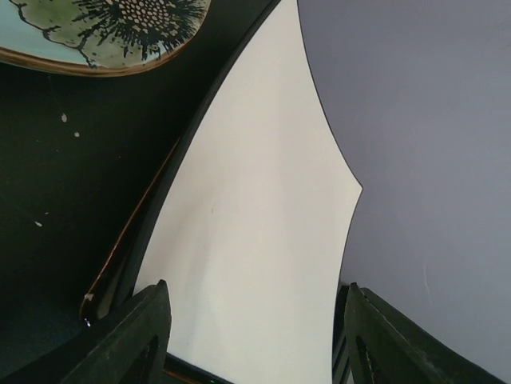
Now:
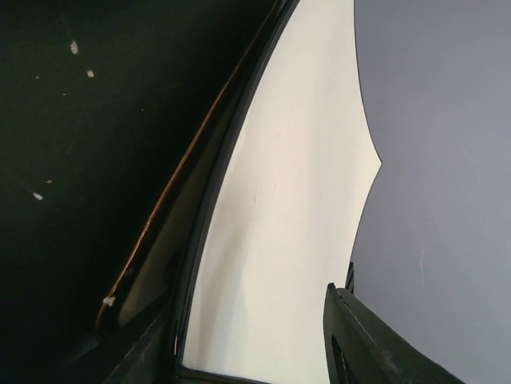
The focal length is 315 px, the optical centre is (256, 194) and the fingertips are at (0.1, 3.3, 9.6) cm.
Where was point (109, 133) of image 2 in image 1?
[92, 175]
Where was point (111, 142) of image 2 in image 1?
[94, 181]
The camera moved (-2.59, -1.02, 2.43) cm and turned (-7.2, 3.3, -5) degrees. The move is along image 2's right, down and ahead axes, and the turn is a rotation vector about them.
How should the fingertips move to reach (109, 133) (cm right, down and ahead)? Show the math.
Same point in image 1: (92, 175)
Lens distortion: small
Without the rotation = (92, 175) rotated by (7.2, -3.3, 5) degrees = (69, 118)
Parallax in x = 69 - 109 = -40 px
Pixels from centre = 69 - 256 = -187 px
Depth = (focal length * move right - pixels from centre * move ahead) / parallax = (315 * (-2.59) - (-187) * 2.43) / (-40) = (-815.85 - (-454.41)) / (-40) = -361.44 / (-40) = 9.0 cm
Right of the camera = (x - centre x) * depth / focal length = (109 - 256) * 9.0 / 315 = -4.2 cm
Down from the camera = (y - centre y) * depth / focal length = (133 - 194) * 9.0 / 315 = -1.7 cm
From the fingertips = (right, down, depth) - fingertips = (-4.2, -1.7, 9.0) - (0.1, 3.3, 9.6) = (-4.3, -5.0, -0.6) cm
Between the fingers? no
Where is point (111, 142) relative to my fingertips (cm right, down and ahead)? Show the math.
Same point in image 1: (94, 181)
Lens distortion: small
Without the rotation = (94, 181) rotated by (7.2, -3.3, 5) degrees = (71, 124)
Parallax in x = 71 - 111 = -40 px
Pixels from centre = 71 - 256 = -185 px
Depth = (focal length * move right - pixels from centre * move ahead) / parallax = (315 * (-2.59) - (-185) * 2.43) / (-40) = (-815.85 - (-449.55)) / (-40) = -366.3 / (-40) = 9.2 cm
Right of the camera = (x - centre x) * depth / focal length = (111 - 256) * 9.2 / 315 = -4.2 cm
Down from the camera = (y - centre y) * depth / focal length = (142 - 194) * 9.2 / 315 = -1.5 cm
From the fingertips = (right, down, depth) - fingertips = (-4.2, -1.5, 9.2) - (0.1, 3.3, 9.6) = (-4.3, -4.8, -0.4) cm
Between the fingers? no
